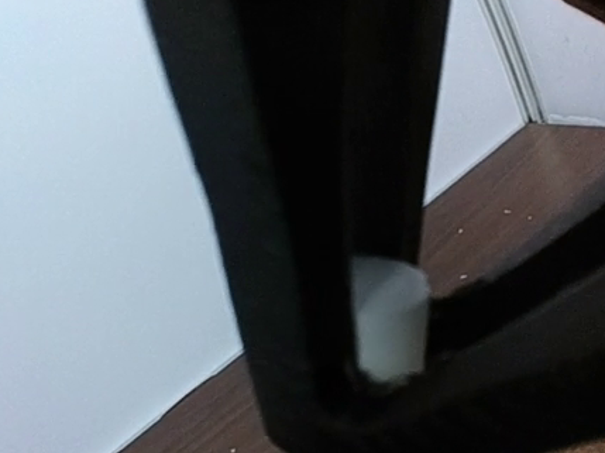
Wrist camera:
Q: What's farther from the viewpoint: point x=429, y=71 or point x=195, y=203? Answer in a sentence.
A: Of point x=429, y=71 and point x=195, y=203, the one with the larger depth is point x=195, y=203.
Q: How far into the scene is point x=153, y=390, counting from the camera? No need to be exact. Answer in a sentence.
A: Point x=153, y=390 appears at a camera distance of 53cm.
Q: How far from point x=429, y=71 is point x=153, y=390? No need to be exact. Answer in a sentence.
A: Going straight from point x=153, y=390 to point x=429, y=71 covers 56cm.
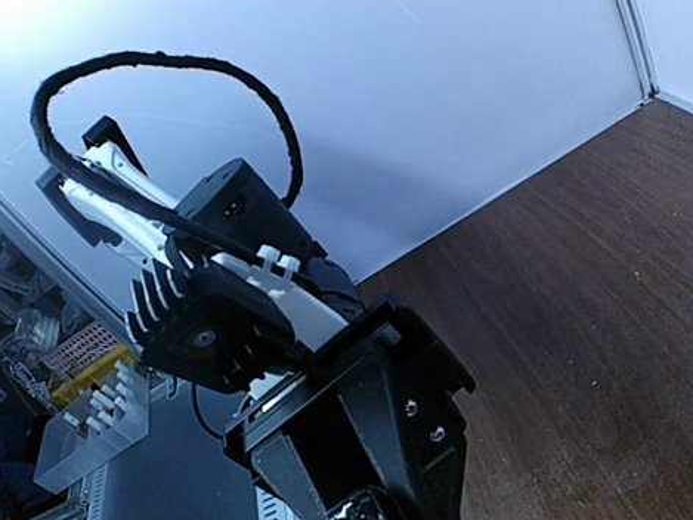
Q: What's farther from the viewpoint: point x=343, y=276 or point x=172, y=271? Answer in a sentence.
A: Of point x=343, y=276 and point x=172, y=271, the one with the larger depth is point x=343, y=276.
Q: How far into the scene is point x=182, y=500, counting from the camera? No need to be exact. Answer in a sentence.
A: Point x=182, y=500 appears at a camera distance of 63cm.
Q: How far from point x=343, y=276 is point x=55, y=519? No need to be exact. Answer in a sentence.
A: Going straight from point x=55, y=519 to point x=343, y=276 covers 82cm.
